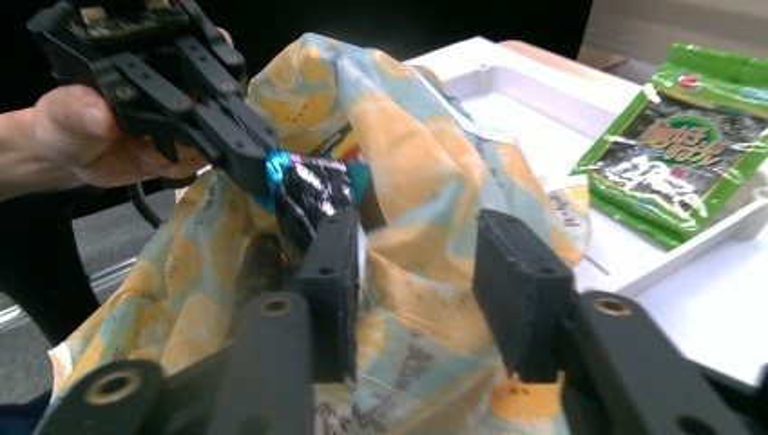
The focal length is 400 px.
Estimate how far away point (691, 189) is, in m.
0.29
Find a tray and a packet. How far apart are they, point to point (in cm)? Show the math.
Tray: at (535, 102), depth ≈ 45.9 cm
Packet: at (681, 149), depth ≈ 30.6 cm
Offset across the image ≈ 9.9 cm
Depth offset = 45.9 − 30.6 = 15.3 cm
Total distance = √(offset across the image² + depth offset²) = √(9.9² + 15.3²) = 18.2 cm
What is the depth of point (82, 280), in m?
0.48
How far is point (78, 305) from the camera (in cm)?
48.3
